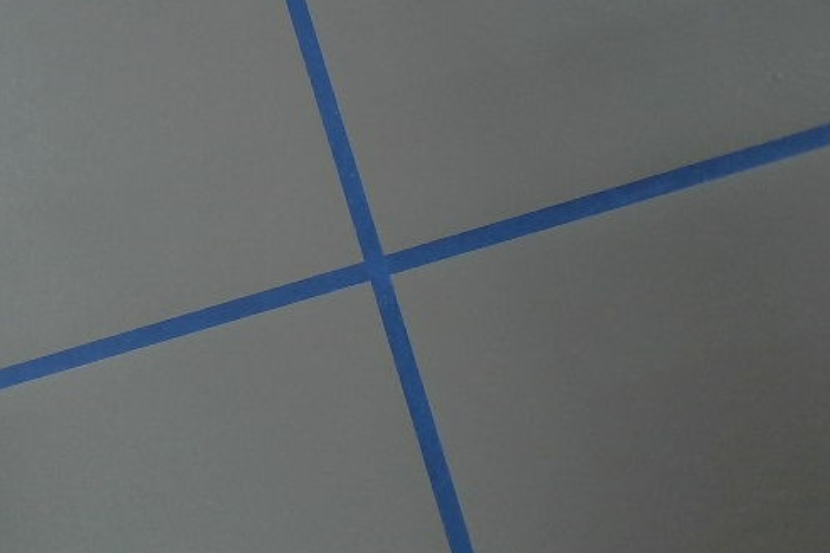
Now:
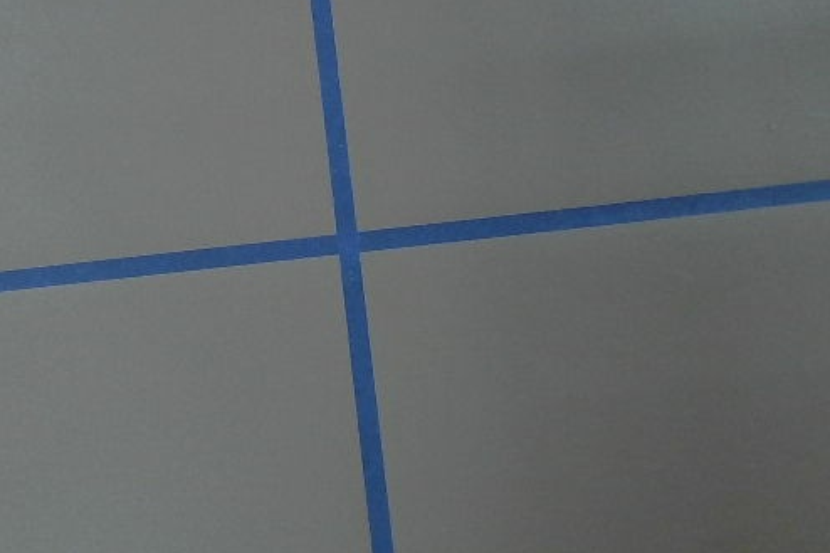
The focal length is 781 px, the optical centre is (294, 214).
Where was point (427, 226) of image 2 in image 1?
[451, 237]
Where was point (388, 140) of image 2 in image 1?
[398, 160]
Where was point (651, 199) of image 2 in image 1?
[668, 170]
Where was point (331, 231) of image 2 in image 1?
[358, 259]
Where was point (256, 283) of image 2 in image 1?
[295, 322]
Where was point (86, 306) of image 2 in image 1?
[138, 373]
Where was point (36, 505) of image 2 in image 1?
out of view
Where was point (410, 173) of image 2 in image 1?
[425, 189]
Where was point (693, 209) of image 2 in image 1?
[713, 173]
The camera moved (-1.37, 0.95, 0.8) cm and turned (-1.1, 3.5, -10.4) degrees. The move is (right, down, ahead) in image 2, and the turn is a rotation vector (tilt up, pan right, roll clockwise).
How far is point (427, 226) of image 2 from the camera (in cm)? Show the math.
Match in image 1: (451, 237)
Lens distortion: small
With the camera's turn undone = (451, 237) rotated by (1.1, -3.5, 10.4) degrees = (397, 245)
Disparity in x = 397 − 427 = -30 px
Pixels from centre = 397 − 294 = 103 px
Depth = (focal length × move right − pixels from centre × move ahead) / disparity = (781 × (-1.37) − 103 × 0.8) / (-30) = (-1069.97 − 82.4) / (-30) = -1152.37 / (-30) = 38.4 cm
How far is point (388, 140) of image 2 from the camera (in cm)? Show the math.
Match in image 1: (398, 160)
Lens distortion: small
With the camera's turn undone = (398, 160) rotated by (1.1, -3.5, 10.4) degrees = (359, 161)
Disparity in x = 359 − 388 = -29 px
Pixels from centre = 359 − 294 = 65 px
Depth = (focal length × move right − pixels from centre × move ahead) / disparity = (781 × (-1.37) − 65 × 0.8) / (-29) = (-1069.97 − 52) / (-29) = -1121.97 / (-29) = 38.7 cm
